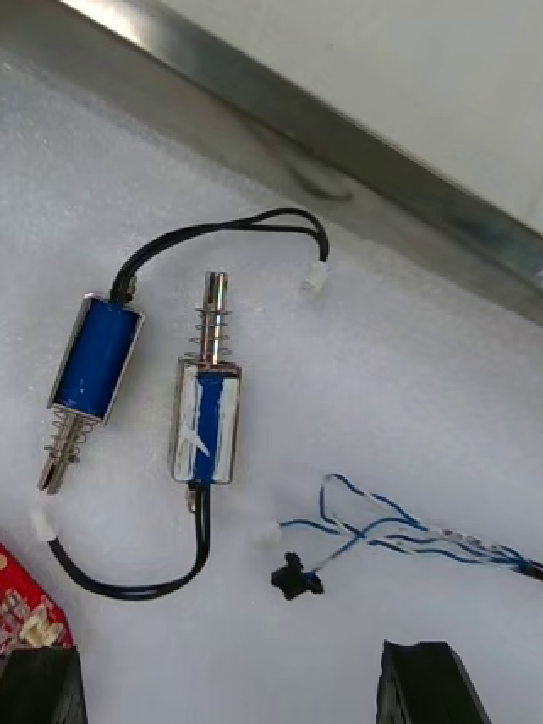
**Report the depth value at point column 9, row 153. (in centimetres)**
It's 16.1 cm away.

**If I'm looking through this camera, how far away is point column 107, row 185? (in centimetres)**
The camera is 16.8 cm from point column 107, row 185.

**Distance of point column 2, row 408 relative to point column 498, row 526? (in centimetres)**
Best guess: 14.7 cm.

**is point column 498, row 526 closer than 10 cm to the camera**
no

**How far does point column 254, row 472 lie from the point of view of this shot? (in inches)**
Its depth is about 7.3 in.

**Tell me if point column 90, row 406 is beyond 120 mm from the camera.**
yes

